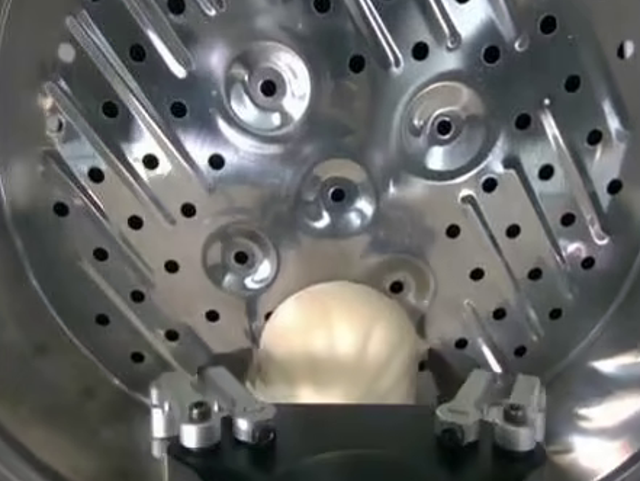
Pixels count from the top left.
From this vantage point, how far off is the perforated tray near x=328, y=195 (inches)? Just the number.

8.0

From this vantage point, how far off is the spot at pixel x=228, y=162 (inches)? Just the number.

7.8

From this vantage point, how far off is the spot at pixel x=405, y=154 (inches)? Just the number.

7.8

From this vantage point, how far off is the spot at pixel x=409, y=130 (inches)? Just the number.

7.7

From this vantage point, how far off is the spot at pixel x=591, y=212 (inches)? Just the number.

8.2

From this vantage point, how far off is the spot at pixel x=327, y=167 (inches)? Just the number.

7.8

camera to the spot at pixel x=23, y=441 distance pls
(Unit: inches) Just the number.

6.3

